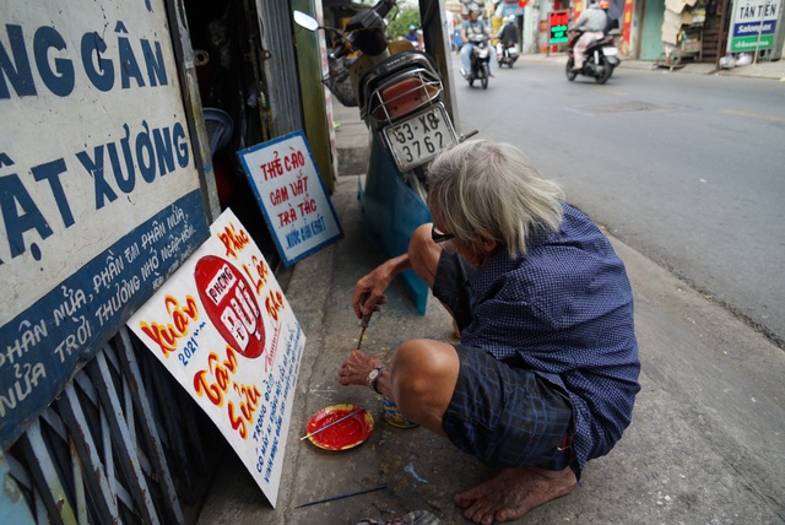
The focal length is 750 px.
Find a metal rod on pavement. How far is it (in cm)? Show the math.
Position in the image: (342, 496)
Edge pixels: (294, 507), (386, 486)
Apparent span = sqrt((386 - 294)**2 + (507 - 486)**2) = 94 px
True span ~ 20.7 cm
Depth = focal length * true span / apparent span = 750 * 20.7 / 94 = 165.2 cm
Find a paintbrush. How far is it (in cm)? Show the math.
Position in the image: (331, 425)
Edge pixels: (299, 439), (363, 409)
Apparent span = sqrt((363 - 299)**2 + (439 - 409)**2) = 71 px
True span ~ 17.2 cm
Depth = focal length * true span / apparent span = 750 * 17.2 / 71 = 181.7 cm
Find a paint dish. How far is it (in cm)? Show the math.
Position in the image: (340, 429)
Edge pixels: (306, 432), (372, 422)
Apparent span = sqrt((372 - 306)**2 + (432 - 422)**2) = 67 px
True span ~ 16.1 cm
Depth = focal length * true span / apparent span = 750 * 16.1 / 67 = 180.2 cm
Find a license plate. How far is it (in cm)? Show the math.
Position in the image: (420, 137)
Edge pixels: (393, 153), (449, 120)
Apparent span = sqrt((449 - 393)**2 + (153 - 120)**2) = 65 px
True span ~ 21.4 cm
Depth = focal length * true span / apparent span = 750 * 21.4 / 65 = 246.9 cm
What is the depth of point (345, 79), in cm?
279.9
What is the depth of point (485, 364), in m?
1.473
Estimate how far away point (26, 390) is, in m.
1.175
